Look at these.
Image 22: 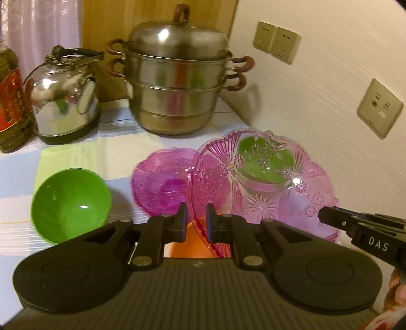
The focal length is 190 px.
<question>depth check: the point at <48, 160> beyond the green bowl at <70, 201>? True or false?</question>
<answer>true</answer>
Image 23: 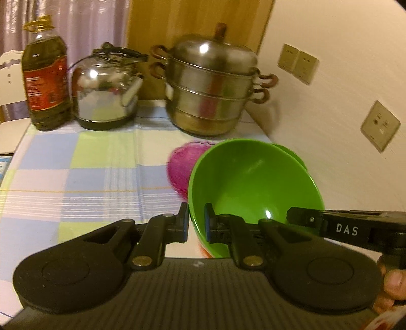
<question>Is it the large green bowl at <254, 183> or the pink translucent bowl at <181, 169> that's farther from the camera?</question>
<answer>the pink translucent bowl</answer>
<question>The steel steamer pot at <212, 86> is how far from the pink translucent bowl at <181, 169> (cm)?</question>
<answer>22.5 cm</answer>
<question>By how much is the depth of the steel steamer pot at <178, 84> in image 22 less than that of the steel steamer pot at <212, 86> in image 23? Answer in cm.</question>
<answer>6.9 cm</answer>
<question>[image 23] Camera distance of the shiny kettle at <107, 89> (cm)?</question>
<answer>45.1 cm</answer>
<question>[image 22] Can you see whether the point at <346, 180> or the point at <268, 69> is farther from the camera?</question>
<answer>the point at <268, 69></answer>
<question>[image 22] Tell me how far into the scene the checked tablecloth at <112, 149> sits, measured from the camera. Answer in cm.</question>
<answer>43.7 cm</answer>
